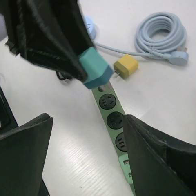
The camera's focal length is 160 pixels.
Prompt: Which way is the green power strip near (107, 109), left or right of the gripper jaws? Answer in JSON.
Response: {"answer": "right"}

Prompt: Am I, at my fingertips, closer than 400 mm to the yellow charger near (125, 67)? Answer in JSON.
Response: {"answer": true}

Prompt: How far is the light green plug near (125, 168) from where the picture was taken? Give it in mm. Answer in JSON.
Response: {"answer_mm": 234}

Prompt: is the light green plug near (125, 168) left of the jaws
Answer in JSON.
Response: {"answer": false}

